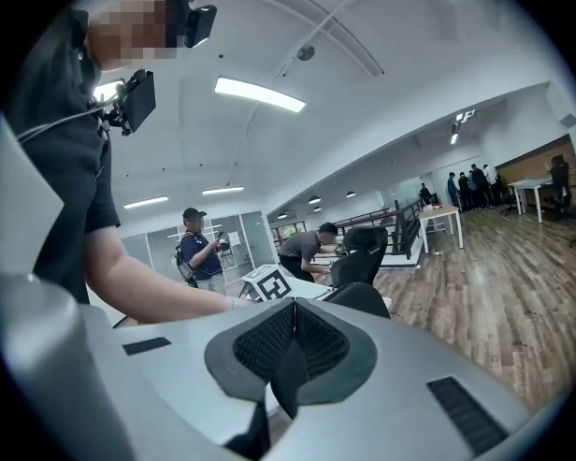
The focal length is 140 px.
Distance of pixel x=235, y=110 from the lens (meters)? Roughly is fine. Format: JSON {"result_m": 2.14}
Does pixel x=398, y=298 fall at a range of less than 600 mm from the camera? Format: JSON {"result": false}
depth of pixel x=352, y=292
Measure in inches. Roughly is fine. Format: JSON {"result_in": 15}
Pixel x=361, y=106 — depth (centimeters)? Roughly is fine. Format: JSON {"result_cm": 189}
